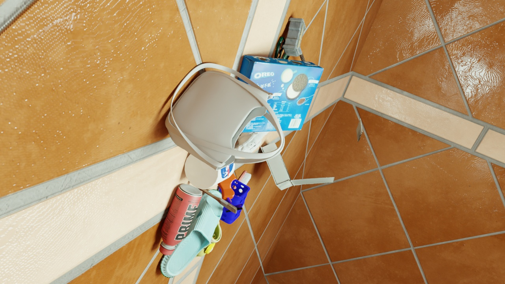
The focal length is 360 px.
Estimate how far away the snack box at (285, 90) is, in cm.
97.3
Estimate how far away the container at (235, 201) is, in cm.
117.8
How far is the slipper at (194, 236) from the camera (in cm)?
102.3
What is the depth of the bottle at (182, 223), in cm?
88.7
